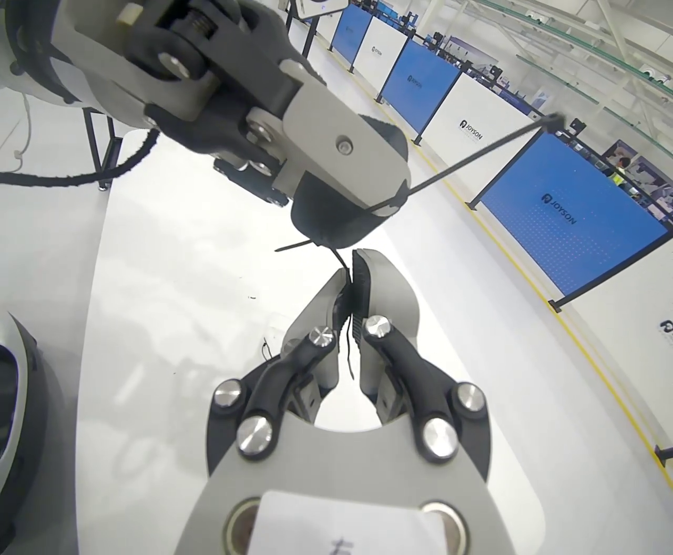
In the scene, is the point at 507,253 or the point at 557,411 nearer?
the point at 557,411

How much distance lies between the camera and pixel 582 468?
137.4cm

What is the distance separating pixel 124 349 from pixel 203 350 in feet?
0.306

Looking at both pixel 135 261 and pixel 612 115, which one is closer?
pixel 135 261

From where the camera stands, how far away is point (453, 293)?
6.325ft

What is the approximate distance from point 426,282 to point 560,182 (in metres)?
1.789

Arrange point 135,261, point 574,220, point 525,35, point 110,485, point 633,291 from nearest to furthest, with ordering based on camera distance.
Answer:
1. point 110,485
2. point 135,261
3. point 633,291
4. point 574,220
5. point 525,35

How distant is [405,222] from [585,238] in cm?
161.3

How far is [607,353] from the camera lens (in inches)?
83.63

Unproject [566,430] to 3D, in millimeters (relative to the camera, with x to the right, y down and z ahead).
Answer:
(1352, 1036, 1509)

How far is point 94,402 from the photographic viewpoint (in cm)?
24.6

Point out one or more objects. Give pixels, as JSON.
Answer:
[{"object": "thin black zip tie", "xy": [474, 157]}]

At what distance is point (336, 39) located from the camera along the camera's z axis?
4622 mm

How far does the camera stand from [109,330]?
294mm

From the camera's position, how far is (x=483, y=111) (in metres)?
3.017

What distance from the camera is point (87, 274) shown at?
3.049ft

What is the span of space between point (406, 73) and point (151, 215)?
4676 millimetres

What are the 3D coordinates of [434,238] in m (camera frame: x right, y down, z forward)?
(0.801, -0.261, 2.356)
